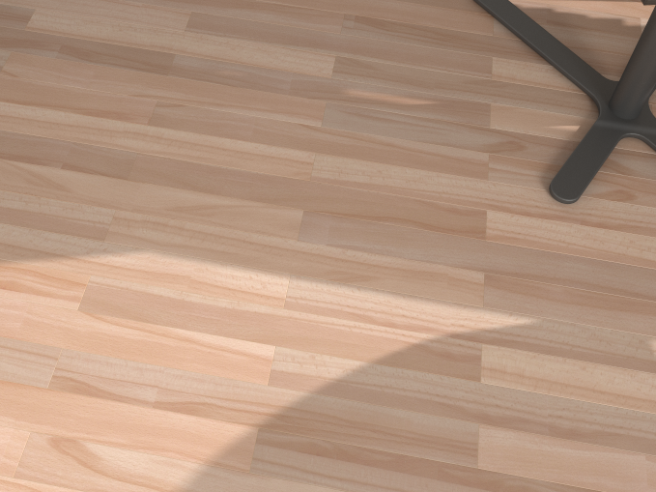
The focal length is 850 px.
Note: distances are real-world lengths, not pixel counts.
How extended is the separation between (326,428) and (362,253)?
1.32 ft

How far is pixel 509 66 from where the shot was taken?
2.25 meters

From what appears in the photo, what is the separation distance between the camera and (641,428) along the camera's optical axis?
172cm

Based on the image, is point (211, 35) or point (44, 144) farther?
point (211, 35)

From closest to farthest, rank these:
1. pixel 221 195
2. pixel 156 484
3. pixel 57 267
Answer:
pixel 156 484, pixel 57 267, pixel 221 195

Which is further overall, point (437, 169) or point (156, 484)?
point (437, 169)

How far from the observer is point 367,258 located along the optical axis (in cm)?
189

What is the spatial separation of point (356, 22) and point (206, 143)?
0.59m

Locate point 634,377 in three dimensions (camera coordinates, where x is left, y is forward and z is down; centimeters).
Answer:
(-62, 178, 26)

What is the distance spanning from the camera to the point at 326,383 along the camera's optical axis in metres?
1.72

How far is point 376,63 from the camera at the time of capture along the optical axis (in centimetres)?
222

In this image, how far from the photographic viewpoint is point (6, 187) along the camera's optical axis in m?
1.92

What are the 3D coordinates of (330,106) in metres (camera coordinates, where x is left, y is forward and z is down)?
(-0.01, 2.12, -0.35)

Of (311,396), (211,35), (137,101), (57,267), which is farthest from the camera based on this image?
(211,35)

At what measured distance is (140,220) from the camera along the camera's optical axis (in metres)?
1.90

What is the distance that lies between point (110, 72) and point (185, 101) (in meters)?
0.22

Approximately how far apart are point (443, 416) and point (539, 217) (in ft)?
1.79

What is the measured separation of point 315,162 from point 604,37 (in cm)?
94

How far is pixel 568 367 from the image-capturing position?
5.84 feet

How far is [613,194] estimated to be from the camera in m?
2.03

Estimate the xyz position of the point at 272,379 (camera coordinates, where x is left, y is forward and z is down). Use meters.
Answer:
(0.11, 1.72, 0.26)

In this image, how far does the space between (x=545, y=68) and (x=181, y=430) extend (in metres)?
1.33

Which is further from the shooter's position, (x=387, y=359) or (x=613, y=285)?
(x=613, y=285)
